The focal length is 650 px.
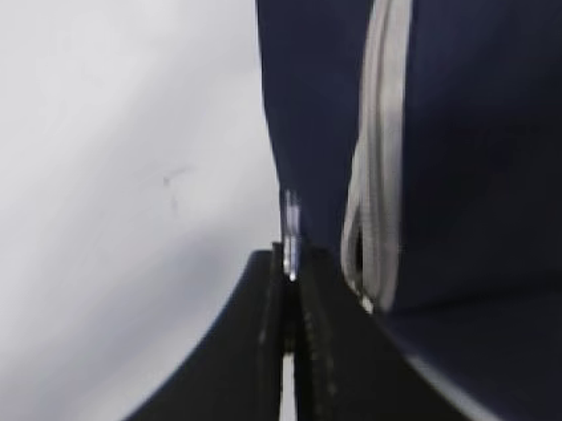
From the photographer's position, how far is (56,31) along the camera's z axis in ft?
1.746

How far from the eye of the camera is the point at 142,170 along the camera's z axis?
40.5 centimetres

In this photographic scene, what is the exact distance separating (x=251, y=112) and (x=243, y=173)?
0.050m

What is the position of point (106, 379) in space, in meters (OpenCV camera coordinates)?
(-0.084, 0.081, 0.325)

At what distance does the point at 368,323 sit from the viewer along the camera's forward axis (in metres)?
0.092

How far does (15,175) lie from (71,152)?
0.129 feet

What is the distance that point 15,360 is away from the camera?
34.7 centimetres

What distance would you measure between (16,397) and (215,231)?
12.6 centimetres

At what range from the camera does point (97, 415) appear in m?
0.316

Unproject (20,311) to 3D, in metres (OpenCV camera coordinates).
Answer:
(-0.141, 0.054, 0.365)

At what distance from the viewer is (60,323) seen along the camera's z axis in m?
0.353

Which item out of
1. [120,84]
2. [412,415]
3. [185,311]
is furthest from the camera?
[120,84]

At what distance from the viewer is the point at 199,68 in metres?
0.453

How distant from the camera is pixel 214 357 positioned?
3.30 inches

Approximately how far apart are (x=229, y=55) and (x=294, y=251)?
36.1 cm

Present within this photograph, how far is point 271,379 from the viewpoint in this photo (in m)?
0.080

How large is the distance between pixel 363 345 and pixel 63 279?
1.029 feet

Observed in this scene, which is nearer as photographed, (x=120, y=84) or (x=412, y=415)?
(x=412, y=415)

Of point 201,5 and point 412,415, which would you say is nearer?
point 412,415

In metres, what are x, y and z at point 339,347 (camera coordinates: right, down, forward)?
(0.008, 0.018, 0.086)

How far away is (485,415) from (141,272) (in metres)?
0.187

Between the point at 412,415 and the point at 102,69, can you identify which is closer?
the point at 412,415

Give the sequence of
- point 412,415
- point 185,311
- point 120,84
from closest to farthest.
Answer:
point 412,415 → point 185,311 → point 120,84
